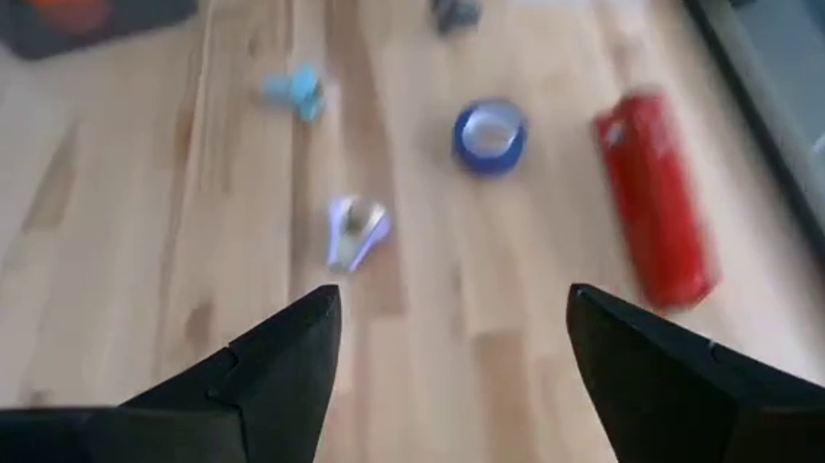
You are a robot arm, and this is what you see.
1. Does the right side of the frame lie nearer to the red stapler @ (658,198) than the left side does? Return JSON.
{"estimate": "yes"}
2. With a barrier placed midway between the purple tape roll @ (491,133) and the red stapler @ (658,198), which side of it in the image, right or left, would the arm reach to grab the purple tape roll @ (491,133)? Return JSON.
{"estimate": "left"}
